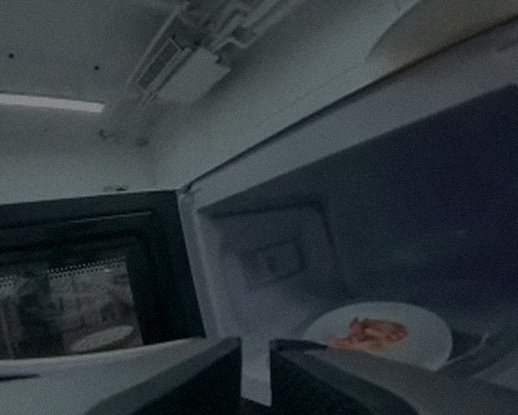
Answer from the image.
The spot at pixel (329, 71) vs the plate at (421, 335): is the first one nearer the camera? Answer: no
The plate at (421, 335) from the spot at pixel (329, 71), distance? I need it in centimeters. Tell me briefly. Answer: Just about 245 cm.
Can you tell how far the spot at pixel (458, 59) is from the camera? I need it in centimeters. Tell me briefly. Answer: 11 cm from the camera.
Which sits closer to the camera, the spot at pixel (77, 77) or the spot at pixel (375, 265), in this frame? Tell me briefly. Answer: I'd say the spot at pixel (375, 265).
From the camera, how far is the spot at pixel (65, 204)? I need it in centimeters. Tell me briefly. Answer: Estimated at 21 cm.
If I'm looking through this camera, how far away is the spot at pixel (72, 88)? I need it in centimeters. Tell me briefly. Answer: Estimated at 305 cm.
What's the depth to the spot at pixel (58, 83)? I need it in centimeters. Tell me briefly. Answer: Looks like 285 cm.
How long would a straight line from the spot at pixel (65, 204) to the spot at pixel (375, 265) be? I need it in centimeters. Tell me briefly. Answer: The distance is about 41 cm.
